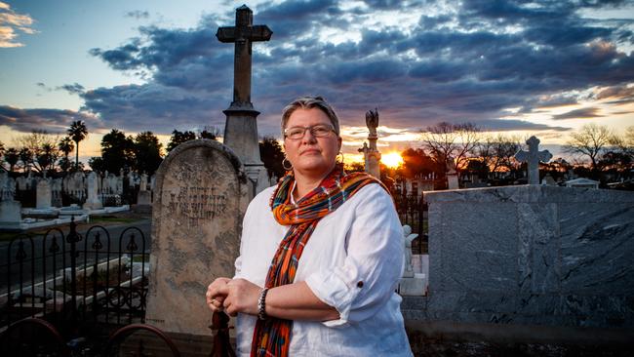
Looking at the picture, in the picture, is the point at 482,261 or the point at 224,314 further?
the point at 482,261

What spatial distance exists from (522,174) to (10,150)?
2440 inches

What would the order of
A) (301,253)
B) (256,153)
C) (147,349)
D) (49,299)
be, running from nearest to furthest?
1. (301,253)
2. (147,349)
3. (49,299)
4. (256,153)

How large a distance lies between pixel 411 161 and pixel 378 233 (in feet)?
183

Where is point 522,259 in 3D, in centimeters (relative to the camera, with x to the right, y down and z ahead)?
(259, 103, 515)

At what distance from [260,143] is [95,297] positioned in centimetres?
5045

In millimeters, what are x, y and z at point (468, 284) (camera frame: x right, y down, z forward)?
(1972, 1376, 5309)

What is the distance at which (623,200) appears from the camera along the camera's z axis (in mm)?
5059

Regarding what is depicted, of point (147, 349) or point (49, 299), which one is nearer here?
point (147, 349)

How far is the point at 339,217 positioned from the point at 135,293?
631cm

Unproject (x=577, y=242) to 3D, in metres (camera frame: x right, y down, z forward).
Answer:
(3.24, 0.79, 5.07)

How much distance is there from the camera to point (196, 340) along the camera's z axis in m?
4.65

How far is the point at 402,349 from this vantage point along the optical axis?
5.31 ft

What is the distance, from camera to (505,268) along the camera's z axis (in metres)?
5.19

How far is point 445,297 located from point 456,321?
1.13ft

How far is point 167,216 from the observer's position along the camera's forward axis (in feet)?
15.9

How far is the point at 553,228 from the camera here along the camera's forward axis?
5.07m

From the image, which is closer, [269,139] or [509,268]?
[509,268]

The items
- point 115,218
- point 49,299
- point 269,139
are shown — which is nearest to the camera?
point 49,299

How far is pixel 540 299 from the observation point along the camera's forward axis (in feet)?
16.9

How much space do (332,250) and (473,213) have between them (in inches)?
164

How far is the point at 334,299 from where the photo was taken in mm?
1428

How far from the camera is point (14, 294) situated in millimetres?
6355
